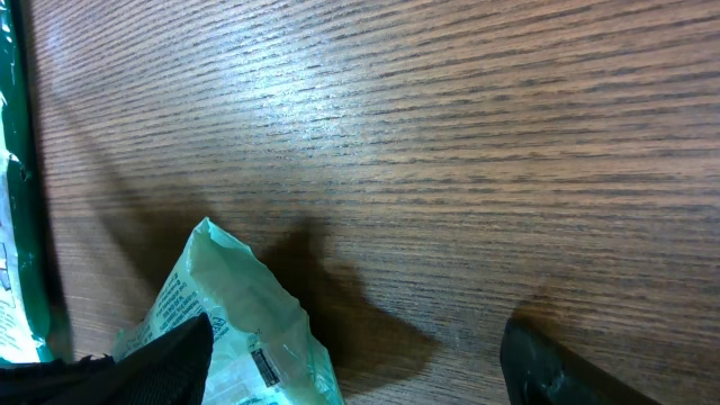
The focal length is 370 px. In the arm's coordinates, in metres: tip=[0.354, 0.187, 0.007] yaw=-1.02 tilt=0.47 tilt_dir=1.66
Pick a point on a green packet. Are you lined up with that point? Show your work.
Green packet: at (271, 367)
Going straight down, the gripper lands at: (381, 303)
Offset right in the image ≈ -0.023 m
Offset up in the image ≈ -0.012 m
Image right, in the arm's axes = (cos(yaw), sin(yaw)) = (cos(-1.02), sin(-1.02)) = (0.523, -0.852)
Image up, in the arm's axes = (-sin(yaw), cos(yaw)) = (0.852, 0.523)
Move = offset right * image right + offset up * image up = -0.023 * (0.523, -0.852) + (-0.012) * (0.852, 0.523) = (-0.022, 0.013) m
Target = tip + move = (0.354, 0.187) + (-0.022, 0.013) = (0.332, 0.200) m
Distance to move = sqrt((-0.022)^2 + 0.013^2) = 0.026 m
Lined up (within 0.02 m)? 0.026 >= 0.02, so no
